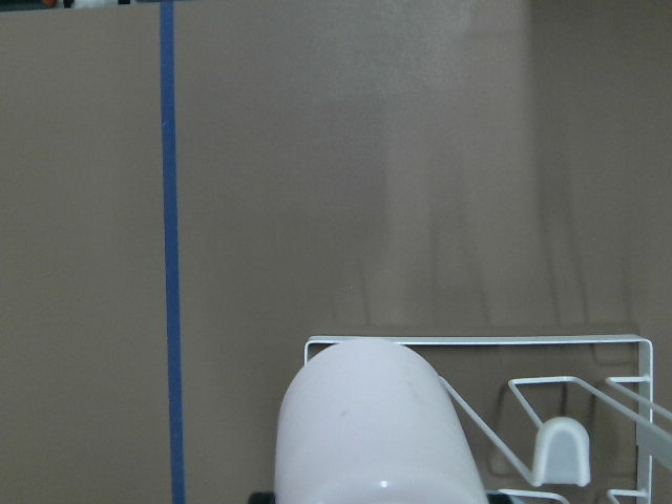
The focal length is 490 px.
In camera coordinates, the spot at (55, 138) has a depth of 348 millimetres.
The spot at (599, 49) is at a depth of 321 millimetres.
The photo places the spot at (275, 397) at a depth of 346 millimetres.
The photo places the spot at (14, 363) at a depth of 358 millimetres.
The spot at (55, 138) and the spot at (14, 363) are 169 millimetres apart.
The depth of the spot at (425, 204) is 333 millimetres.
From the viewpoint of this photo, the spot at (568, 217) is 327 millimetres away.
